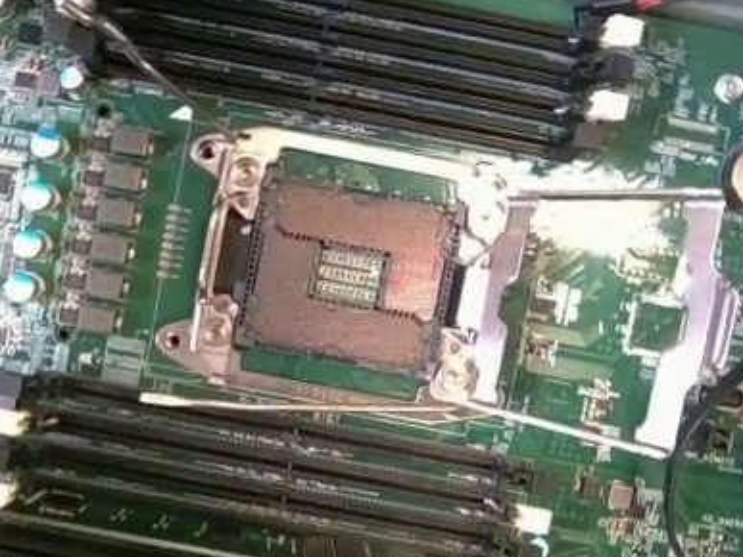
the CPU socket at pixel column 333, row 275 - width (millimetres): 57
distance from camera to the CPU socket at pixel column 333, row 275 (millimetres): 220
